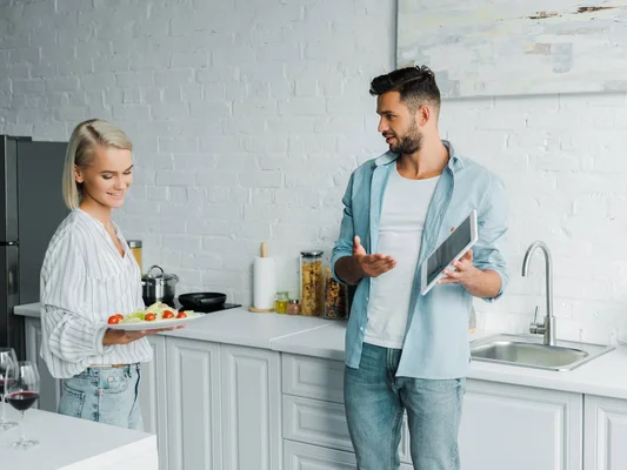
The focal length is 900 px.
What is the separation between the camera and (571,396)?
2735 millimetres

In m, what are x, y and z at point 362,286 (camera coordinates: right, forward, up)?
(0.16, 2.87, -0.16)

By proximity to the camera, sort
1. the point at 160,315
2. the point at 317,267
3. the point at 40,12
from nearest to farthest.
1. the point at 160,315
2. the point at 317,267
3. the point at 40,12

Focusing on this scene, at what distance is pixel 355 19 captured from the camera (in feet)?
12.5

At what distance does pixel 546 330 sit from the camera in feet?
10.8

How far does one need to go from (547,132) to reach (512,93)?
197 mm

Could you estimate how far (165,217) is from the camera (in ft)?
14.9

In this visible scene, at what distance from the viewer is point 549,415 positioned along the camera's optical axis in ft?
9.12

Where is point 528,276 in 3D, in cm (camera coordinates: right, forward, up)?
(83, 346, -16)

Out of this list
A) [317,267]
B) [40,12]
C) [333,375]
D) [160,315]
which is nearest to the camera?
[160,315]

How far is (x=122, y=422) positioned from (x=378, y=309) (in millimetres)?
843

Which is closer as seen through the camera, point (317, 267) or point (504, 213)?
point (504, 213)

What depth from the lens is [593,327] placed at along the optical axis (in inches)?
131

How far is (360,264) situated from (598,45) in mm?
1248

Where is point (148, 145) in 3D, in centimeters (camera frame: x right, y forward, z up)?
(-83, 456, 45)

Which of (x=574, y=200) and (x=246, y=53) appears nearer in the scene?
(x=574, y=200)

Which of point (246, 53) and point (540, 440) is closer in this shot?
point (540, 440)

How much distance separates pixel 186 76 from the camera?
4.40m

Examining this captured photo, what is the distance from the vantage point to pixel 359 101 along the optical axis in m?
3.85

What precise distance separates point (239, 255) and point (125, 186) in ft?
5.71

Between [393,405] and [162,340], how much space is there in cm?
129

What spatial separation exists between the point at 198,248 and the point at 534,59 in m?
1.91

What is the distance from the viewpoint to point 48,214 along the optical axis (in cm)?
444
